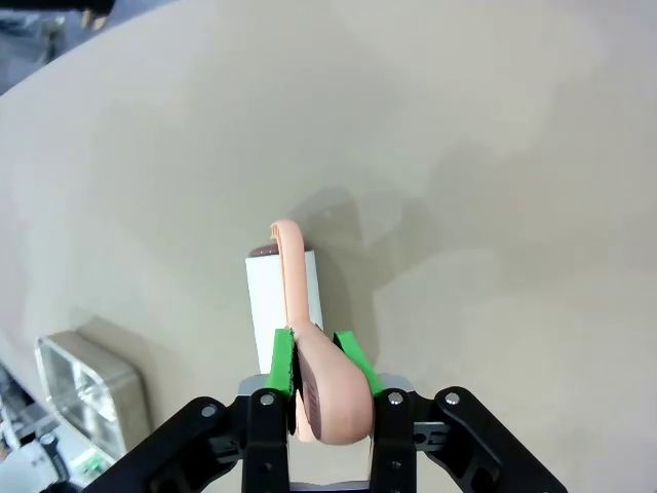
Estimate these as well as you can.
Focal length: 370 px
In this image, the depth of the spot at pixel [393, 381] is roughly 4.7 in.
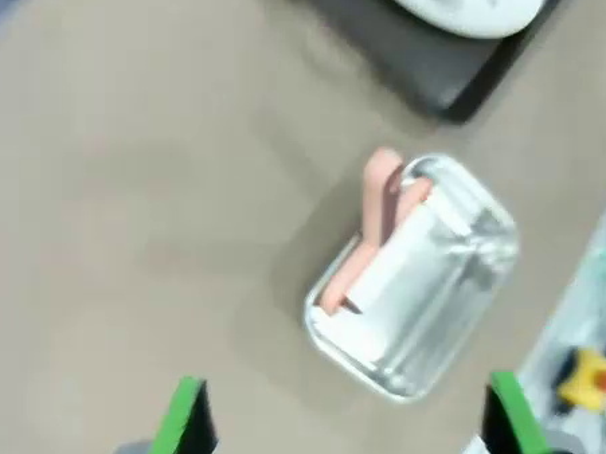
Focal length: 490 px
In this image, the depth of the spot at pixel [246, 417] is roughly 15.2 in.
